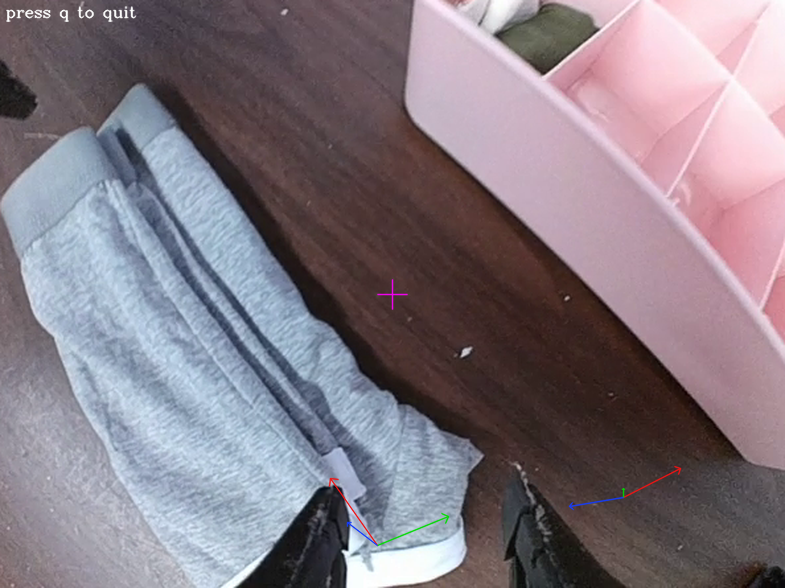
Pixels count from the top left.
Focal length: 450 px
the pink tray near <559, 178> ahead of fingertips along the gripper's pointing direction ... 9 centimetres
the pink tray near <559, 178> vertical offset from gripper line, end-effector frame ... 6 centimetres up
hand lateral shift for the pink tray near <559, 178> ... 5 centimetres right
